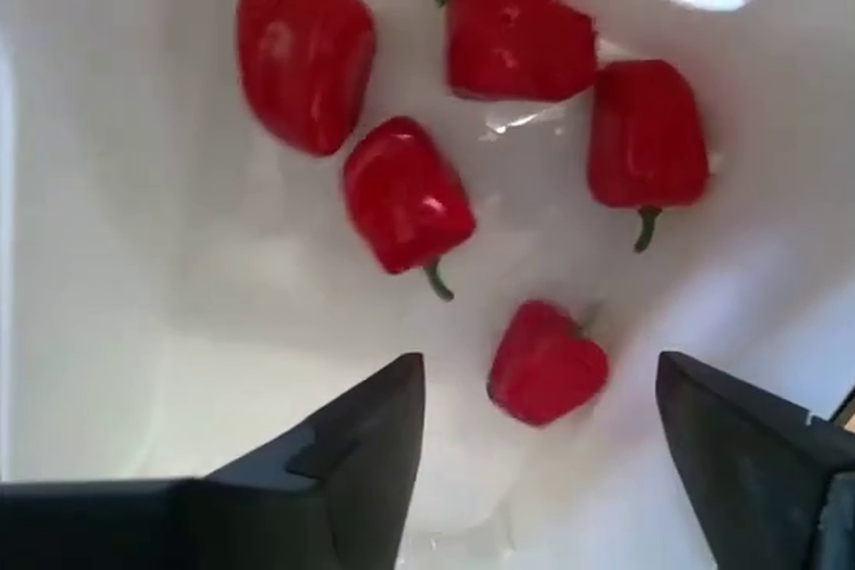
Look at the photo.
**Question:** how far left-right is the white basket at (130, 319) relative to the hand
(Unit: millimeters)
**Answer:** 120 mm left

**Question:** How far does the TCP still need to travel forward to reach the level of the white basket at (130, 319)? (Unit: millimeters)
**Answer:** about 40 mm

